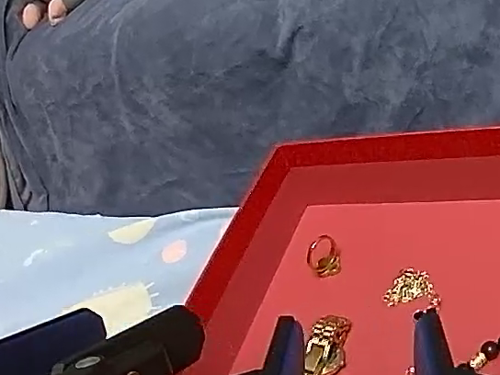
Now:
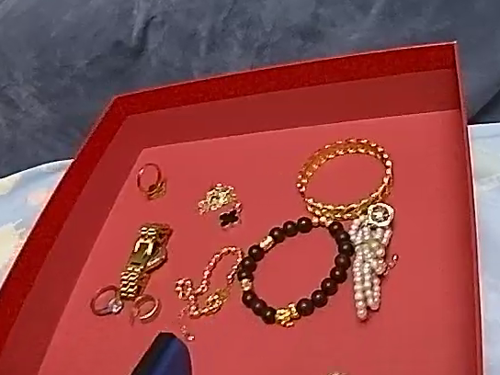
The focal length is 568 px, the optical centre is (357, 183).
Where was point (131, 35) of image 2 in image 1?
[276, 45]
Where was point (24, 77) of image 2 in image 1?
[154, 83]
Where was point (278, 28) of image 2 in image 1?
[443, 48]
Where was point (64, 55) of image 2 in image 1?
[200, 62]
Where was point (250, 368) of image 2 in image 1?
out of view
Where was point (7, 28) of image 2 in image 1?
[136, 29]
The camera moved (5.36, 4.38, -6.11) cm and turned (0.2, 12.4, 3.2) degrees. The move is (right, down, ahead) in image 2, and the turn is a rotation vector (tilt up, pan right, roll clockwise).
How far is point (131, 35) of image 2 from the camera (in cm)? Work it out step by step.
Match in image 1: (276, 45)
Lens distortion: too large to triangulate
Estimated depth ~ 77.9 cm
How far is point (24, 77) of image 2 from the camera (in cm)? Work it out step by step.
Match in image 1: (154, 83)
Lens distortion: too large to triangulate
Estimated depth ~ 83.2 cm
